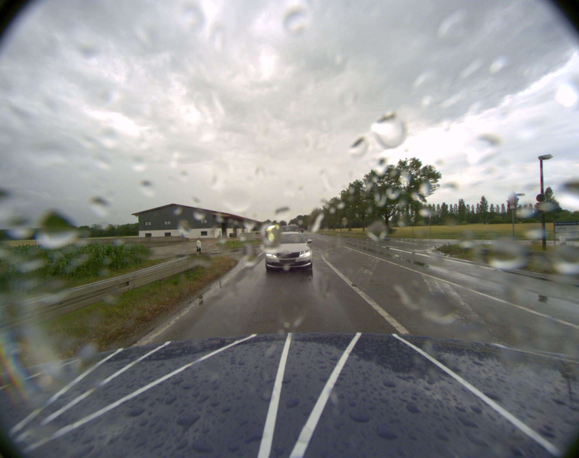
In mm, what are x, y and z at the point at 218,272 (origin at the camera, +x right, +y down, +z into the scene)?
(-2479, 1394, 6966)

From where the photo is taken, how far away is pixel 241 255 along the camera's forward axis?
1396cm

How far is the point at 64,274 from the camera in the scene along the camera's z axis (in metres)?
9.16

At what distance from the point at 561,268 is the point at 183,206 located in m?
67.3

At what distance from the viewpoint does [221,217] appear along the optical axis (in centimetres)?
6689

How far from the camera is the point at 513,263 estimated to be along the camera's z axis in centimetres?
816

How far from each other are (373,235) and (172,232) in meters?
55.1

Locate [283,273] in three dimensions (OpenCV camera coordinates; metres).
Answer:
(-0.26, 1.53, 7.32)

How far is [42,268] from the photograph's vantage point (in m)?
8.23

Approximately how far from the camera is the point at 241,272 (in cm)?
822

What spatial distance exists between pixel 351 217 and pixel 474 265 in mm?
41379

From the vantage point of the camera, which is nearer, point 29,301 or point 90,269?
point 29,301

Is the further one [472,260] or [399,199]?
[399,199]

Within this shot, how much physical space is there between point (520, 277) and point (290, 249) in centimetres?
735

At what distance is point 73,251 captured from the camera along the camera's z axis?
35.5ft

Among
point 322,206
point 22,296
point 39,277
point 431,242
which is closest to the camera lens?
point 22,296

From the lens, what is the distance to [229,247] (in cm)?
2483

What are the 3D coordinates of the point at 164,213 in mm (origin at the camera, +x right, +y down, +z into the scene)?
(-37046, -5108, 59848)

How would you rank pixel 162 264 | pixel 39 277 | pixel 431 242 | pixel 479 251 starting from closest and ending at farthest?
pixel 39 277
pixel 479 251
pixel 162 264
pixel 431 242

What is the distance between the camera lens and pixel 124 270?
12211mm

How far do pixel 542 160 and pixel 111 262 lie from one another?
23655 mm

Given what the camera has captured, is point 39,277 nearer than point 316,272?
No

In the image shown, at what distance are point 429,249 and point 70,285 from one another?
821 inches
